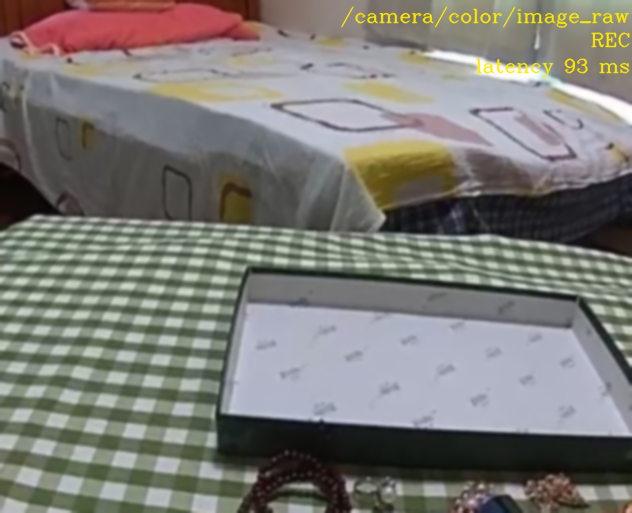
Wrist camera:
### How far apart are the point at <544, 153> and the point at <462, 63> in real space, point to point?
Roughly 1.05 meters in a straight line.

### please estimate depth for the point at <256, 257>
Looks like 0.65 meters.

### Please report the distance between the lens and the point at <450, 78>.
Estimated at 1.75 meters.

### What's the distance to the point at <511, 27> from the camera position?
1.95 meters, roughly.

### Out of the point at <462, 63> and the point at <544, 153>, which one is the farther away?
Farther: the point at <462, 63>

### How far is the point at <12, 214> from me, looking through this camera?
Depth: 2.00 meters.

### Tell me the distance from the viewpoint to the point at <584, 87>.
Approximately 1.83 meters.

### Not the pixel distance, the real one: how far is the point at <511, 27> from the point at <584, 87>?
Close to 0.33 meters.

